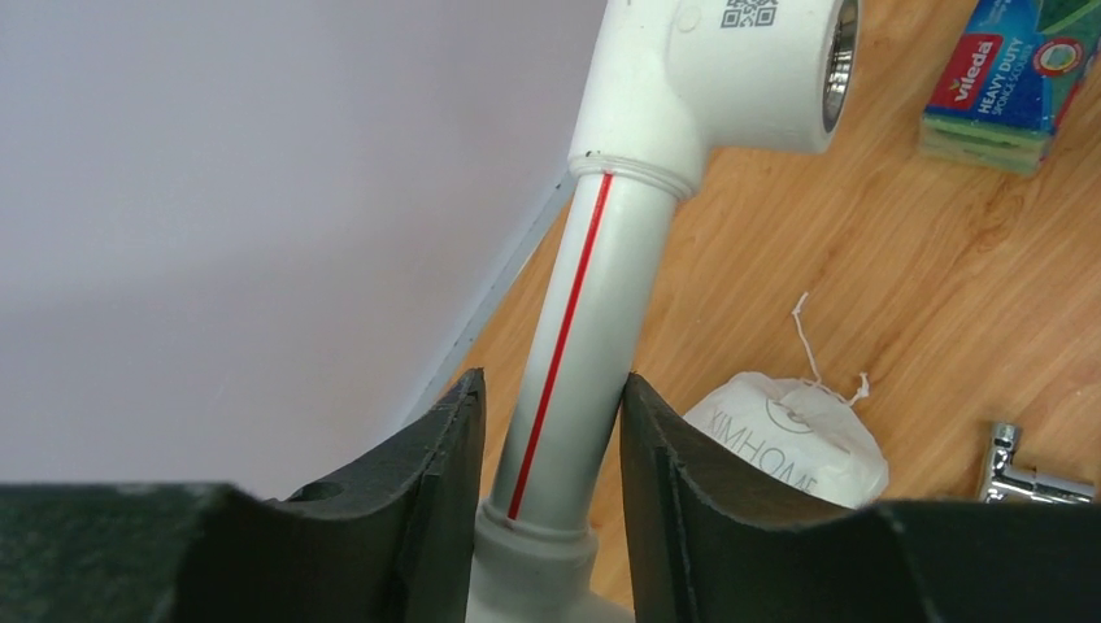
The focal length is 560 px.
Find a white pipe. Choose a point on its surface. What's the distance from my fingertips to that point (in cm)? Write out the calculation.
Where the fingertips would meet: at (555, 382), depth ≈ 14.9 cm
White pipe: at (621, 213), depth ≈ 12.6 cm
Ahead = object depth - fingertip depth = 12.6 - 14.9 = -2.3 cm
Right of the fingertips ≈ 1.5 cm
Down from the fingertips ≈ -4.1 cm
Total distance = √(ahead² + right² + down²) = √((-2.3)² + 1.5² + (-4.1)²) = 4.9 cm
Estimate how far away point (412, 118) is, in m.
0.473
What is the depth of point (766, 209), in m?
0.499
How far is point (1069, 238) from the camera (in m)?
0.384
